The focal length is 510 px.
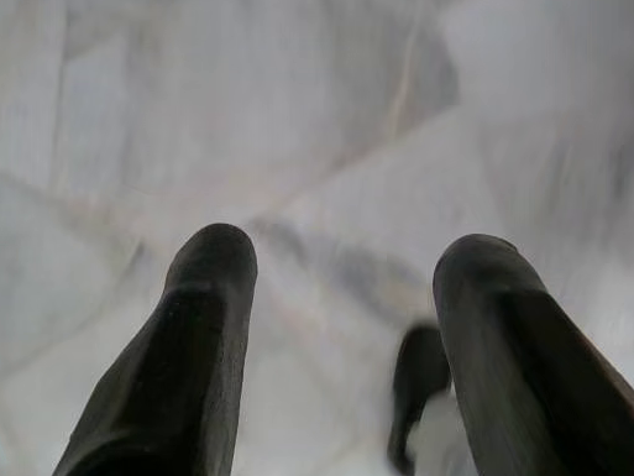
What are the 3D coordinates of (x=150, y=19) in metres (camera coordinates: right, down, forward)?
(-0.235, -0.307, 0.702)

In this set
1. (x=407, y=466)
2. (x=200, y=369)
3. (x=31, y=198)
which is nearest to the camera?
(x=200, y=369)

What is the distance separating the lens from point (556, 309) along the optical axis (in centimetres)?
7.3

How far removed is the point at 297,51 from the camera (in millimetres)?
687

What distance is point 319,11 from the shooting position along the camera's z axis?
2.271ft

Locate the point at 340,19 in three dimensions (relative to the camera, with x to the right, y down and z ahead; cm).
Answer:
(3.2, -30.0, 69.0)

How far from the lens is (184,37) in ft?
2.28

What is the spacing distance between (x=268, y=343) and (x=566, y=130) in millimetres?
481

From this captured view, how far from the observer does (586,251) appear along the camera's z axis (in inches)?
25.40

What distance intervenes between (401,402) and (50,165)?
0.56m

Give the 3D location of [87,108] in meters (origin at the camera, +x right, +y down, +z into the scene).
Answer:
(-0.319, -0.179, 0.690)

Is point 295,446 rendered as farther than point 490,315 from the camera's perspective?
Yes

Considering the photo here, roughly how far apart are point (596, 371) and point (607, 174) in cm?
69.3

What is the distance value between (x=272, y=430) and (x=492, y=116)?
0.50 meters

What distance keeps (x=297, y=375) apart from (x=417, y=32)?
0.48 m

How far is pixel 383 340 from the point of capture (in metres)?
0.64

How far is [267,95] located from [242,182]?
0.12 m

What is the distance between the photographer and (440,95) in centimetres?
67.2

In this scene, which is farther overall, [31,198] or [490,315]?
[31,198]

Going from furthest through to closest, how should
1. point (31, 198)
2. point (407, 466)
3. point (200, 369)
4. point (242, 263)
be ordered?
point (31, 198) > point (407, 466) > point (242, 263) > point (200, 369)

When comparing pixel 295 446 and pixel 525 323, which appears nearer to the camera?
pixel 525 323

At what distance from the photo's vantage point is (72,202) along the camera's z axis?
0.68 m

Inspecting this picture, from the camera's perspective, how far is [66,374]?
0.65 metres
